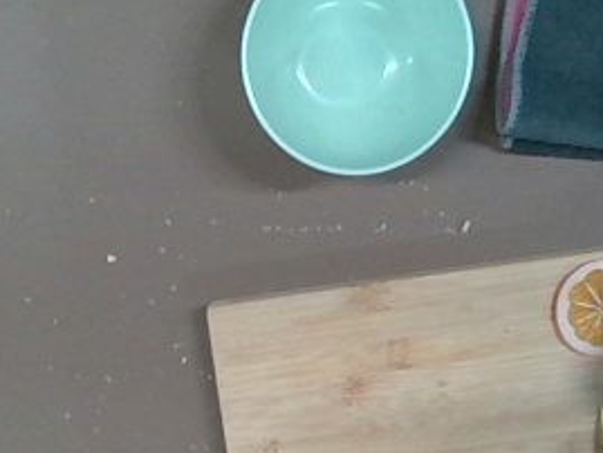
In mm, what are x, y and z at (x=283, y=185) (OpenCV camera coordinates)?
(-11, -23, 514)

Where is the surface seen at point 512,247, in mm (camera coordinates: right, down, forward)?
(125, 14, 531)

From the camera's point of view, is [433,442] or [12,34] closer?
[12,34]

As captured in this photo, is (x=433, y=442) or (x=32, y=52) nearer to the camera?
(x=32, y=52)

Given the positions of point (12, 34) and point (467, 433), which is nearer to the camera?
point (12, 34)

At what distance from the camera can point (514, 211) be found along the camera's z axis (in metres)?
0.529

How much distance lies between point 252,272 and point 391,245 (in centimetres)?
8.4

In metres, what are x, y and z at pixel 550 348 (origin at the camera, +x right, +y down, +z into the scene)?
(0.148, 0.074, 0.526)

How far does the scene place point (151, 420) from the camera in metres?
0.521

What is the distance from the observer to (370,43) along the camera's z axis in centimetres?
49.8

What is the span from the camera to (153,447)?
20.57 inches

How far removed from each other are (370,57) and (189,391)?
222 millimetres

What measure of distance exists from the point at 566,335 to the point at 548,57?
0.527ft

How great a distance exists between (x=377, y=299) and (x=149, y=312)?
13.6 cm

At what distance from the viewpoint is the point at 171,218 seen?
510mm

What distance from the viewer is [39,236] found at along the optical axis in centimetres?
50.3

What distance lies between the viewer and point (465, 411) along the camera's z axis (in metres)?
0.525

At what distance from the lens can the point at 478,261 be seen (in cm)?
53.1

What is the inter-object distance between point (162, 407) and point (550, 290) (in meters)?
0.242

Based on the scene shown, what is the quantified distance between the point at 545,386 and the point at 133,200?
0.889ft

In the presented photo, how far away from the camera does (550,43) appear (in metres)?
0.503
